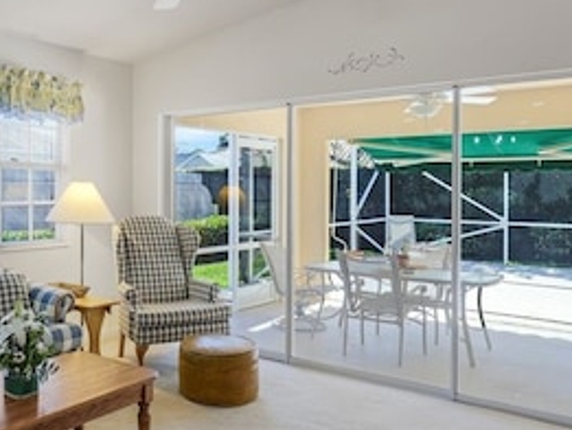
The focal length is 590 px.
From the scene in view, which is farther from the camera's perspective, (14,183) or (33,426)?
(14,183)

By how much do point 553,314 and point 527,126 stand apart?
142 cm

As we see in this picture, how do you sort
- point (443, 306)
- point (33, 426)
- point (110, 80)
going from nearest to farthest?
point (33, 426), point (443, 306), point (110, 80)

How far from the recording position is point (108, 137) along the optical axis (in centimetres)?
514

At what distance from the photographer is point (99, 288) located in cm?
509

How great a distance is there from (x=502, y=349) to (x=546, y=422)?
76 cm

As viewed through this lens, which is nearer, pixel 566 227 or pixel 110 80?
pixel 566 227

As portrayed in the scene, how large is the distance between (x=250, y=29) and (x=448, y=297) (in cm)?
248

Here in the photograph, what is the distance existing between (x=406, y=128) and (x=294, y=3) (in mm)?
1250

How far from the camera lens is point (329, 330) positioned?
4848 millimetres

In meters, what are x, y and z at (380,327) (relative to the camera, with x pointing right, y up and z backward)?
(0.64, -0.83, -4.66)

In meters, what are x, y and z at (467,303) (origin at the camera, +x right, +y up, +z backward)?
(1.17, -0.59, -4.35)

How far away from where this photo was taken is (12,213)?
4.33m

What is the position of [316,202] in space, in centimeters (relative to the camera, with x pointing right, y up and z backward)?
(19, 10, -480)

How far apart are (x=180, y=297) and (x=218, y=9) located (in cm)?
227

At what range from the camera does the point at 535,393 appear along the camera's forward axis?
4.10m

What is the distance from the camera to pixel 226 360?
3.67 metres

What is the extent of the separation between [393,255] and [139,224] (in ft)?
6.40

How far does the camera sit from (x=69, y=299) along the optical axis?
3.66 metres

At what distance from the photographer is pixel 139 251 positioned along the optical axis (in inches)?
181

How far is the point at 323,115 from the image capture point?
4.70m

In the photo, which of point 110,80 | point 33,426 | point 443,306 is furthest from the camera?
point 110,80

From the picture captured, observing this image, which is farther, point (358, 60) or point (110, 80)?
point (110, 80)
